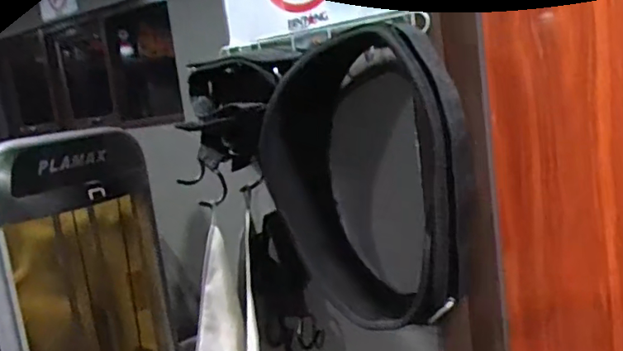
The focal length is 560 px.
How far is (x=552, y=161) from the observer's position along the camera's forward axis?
731 millimetres

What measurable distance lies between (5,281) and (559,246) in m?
1.504

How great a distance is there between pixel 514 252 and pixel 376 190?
20.9 cm

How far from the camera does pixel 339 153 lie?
2.666 ft

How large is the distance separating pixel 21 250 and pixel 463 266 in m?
1.390

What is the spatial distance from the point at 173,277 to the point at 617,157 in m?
1.766

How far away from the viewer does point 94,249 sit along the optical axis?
1.911m

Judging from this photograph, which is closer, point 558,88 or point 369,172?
point 558,88

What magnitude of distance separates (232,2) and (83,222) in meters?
1.257

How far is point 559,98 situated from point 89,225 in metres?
1.611

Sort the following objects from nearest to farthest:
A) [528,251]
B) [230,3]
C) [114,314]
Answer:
[528,251] → [230,3] → [114,314]

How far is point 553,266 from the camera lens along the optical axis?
759 millimetres

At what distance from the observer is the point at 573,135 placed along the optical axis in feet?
2.333

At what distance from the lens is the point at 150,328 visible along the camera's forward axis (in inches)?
81.60

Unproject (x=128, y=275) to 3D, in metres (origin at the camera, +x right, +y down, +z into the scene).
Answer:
(-0.653, 0.355, 2.012)

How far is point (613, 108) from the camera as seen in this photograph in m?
0.682

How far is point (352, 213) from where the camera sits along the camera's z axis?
0.820 m

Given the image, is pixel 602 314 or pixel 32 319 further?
pixel 32 319

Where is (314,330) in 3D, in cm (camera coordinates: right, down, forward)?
(0.5, 24.9, 90.6)

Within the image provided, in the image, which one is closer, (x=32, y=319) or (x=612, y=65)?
(x=612, y=65)

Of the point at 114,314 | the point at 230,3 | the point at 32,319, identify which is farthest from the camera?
the point at 114,314

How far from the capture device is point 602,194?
0.703 m

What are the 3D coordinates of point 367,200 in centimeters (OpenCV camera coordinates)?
(8.1, 3.6, 81.5)
